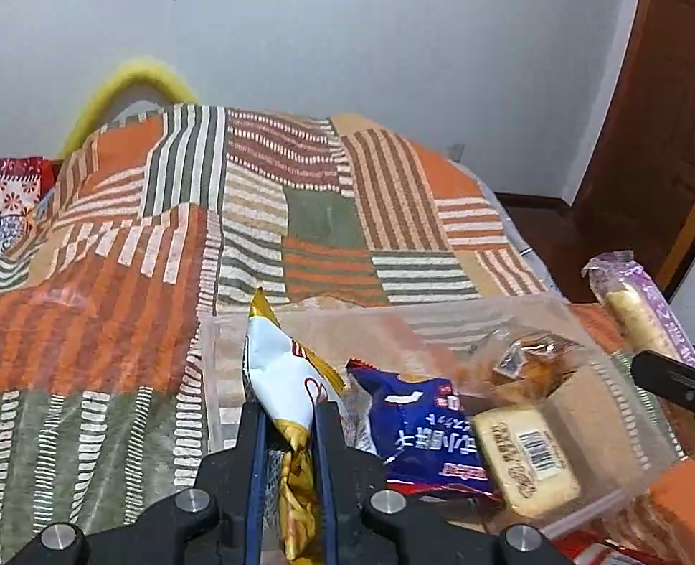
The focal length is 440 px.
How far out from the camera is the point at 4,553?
15.2 cm

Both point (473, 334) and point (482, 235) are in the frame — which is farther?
point (482, 235)

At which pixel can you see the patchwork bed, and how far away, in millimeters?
(92,342), 260 millimeters

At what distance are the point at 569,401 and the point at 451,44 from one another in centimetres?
158.2

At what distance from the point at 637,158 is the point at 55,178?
2.25 metres

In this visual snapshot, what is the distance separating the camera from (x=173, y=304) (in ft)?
1.22

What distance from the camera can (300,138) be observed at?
68.5cm

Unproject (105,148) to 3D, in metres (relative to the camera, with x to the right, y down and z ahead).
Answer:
(-0.362, -0.210, 0.576)

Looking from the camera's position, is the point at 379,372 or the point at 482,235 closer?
the point at 379,372

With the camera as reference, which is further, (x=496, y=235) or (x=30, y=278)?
(x=496, y=235)

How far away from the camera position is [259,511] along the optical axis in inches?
2.86

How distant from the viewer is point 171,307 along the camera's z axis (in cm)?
36.7

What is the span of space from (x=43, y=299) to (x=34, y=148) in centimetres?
129.6

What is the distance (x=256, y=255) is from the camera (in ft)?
1.56

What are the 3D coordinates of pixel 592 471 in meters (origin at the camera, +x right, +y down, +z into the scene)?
(0.187, 0.135, 0.271)

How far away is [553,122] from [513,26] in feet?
1.89

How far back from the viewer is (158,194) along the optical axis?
1.554 feet

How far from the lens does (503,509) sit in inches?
8.27
